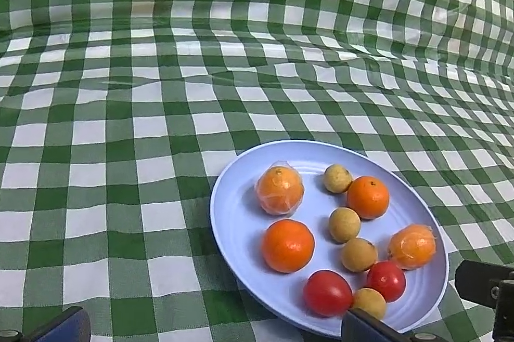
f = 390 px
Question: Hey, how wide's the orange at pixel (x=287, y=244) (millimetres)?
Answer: 37 millimetres, roughly.

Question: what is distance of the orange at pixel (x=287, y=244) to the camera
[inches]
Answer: 10.4 inches or so.

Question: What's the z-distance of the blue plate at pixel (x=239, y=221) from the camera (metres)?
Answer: The depth is 0.304 metres.

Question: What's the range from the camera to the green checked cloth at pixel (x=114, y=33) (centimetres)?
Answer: It's 51.0 centimetres away.

